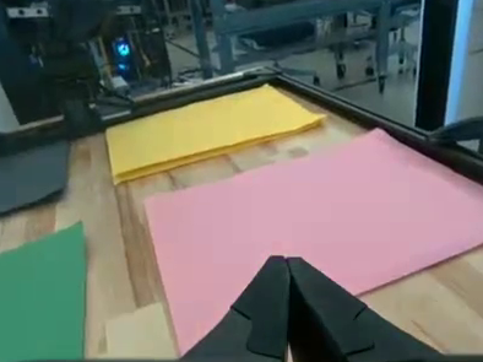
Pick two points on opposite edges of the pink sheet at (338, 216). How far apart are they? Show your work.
True size ≈ 29.7 cm
Edge pixels: (161, 276), (462, 176)
Size in pixels = sqrt((462 - 161)^2 + (276 - 176)^2) = 317 px
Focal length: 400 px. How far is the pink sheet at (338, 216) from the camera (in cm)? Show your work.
Depth = focal length * true size / size in pixels = 400 * 29.7 / 317 = 37.5 cm
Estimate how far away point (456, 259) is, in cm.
29.6
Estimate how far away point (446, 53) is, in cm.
182.1
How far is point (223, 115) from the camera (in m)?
0.63
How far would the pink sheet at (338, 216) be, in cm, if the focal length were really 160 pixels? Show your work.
Depth = focal length * true size / size in pixels = 160 * 29.7 / 317 = 15.0 cm
